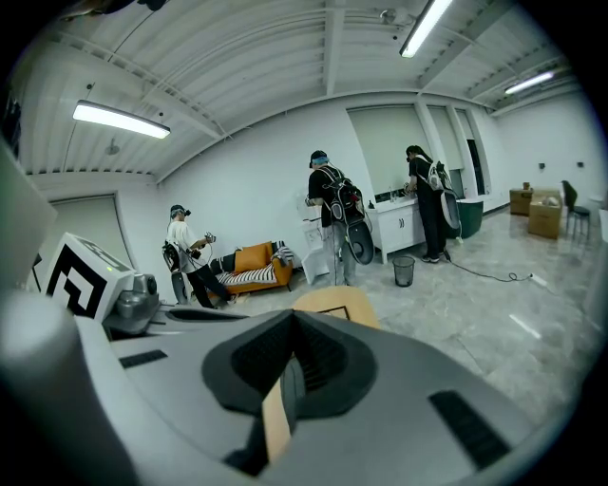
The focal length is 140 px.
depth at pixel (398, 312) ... 100 centimetres
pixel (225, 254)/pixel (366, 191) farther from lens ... pixel (225, 254)
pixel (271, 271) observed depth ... 185 centimetres
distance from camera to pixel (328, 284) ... 182 centimetres
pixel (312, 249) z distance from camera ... 202 centimetres
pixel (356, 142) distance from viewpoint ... 185 centimetres
